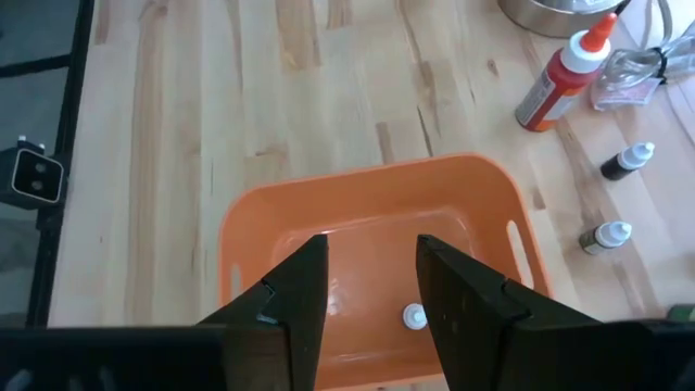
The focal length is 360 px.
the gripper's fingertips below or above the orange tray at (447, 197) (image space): below
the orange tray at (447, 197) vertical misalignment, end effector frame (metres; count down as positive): 0.049
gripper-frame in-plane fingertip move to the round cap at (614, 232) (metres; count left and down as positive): [-0.185, 0.061]
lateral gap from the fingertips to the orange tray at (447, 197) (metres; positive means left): -0.073
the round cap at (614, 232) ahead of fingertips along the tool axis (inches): 5.3
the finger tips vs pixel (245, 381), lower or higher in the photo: higher
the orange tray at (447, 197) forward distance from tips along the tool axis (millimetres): 176
